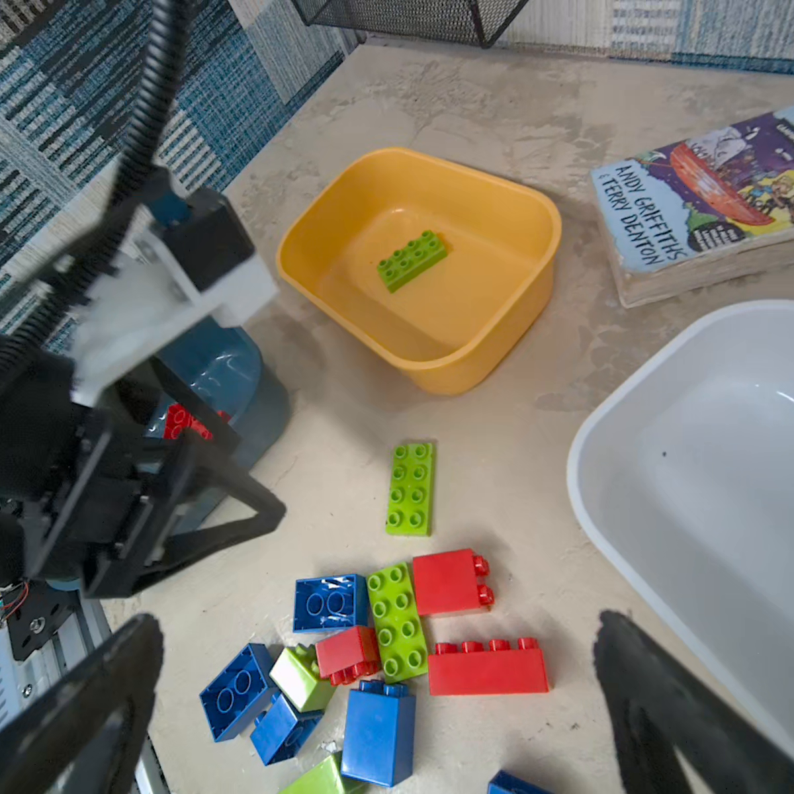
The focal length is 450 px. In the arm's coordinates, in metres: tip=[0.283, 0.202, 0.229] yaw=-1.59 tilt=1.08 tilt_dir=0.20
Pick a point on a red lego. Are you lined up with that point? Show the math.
Red lego: pixel (472, 671)
Spot straight below the gripper: (512, 681)
Error right in the picture ≈ -0.021 m
Error up in the picture ≈ 0.005 m
Picture right, in the arm's axes = (cos(yaw), sin(yaw)) = (cos(-1.59), sin(-1.59)) = (-0.019, -1.000)
Picture up, in the arm's axes = (-sin(yaw), cos(yaw)) = (1.000, -0.019)
Move = error right × picture right + error up × picture up = -0.021 × (-0.019, -1.000) + 0.005 × (1.000, -0.019) = (0.005, 0.021) m
Goal = tip + move = (0.283, 0.202) + (0.005, 0.021) = (0.288, 0.223) m
Distance to move = √(0.005² + 0.021²) = 0.022 m
Lined up (within 0.02 m)? 0.022 ≥ 0.02, so no
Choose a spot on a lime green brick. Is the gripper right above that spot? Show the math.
Lime green brick: pixel (401, 640)
Spot straight below the gripper: (512, 681)
Error right in the picture ≈ -0.070 m
Error up in the picture ≈ 0.023 m
Picture right, in the arm's axes = (cos(yaw), sin(yaw)) = (cos(-1.59), sin(-1.59)) = (-0.019, -1.000)
Picture up, in the arm's axes = (-sin(yaw), cos(yaw)) = (1.000, -0.019)
Move = error right × picture right + error up × picture up = -0.070 × (-0.019, -1.000) + 0.023 × (1.000, -0.019) = (0.024, 0.070) m
Goal = tip + move = (0.283, 0.202) + (0.024, 0.070) = (0.307, 0.272) m
Distance to move = √(0.024² + 0.070²) = 0.074 m
Lined up (within 0.02 m)? 0.074 ≥ 0.02, so no
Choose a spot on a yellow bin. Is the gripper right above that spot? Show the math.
Yellow bin: pixel (459, 315)
Spot straight below the gripper: (512, 681)
Error right in the picture ≈ -0.010 m
Error up in the picture ≈ 0.263 m
Picture right, in the arm's axes = (cos(yaw), sin(yaw)) = (cos(-1.59), sin(-1.59)) = (-0.019, -1.000)
Picture up, in the arm's axes = (-sin(yaw), cos(yaw)) = (1.000, -0.019)
Move = error right × picture right + error up × picture up = -0.010 × (-0.019, -1.000) + 0.263 × (1.000, -0.019) = (0.263, 0.005) m
Goal = tip + move = (0.283, 0.202) + (0.263, 0.005) = (0.546, 0.207) m
Distance to move = √(0.263² + 0.005²) = 0.263 m
Lined up (within 0.02 m)? 0.263 ≥ 0.02, so no
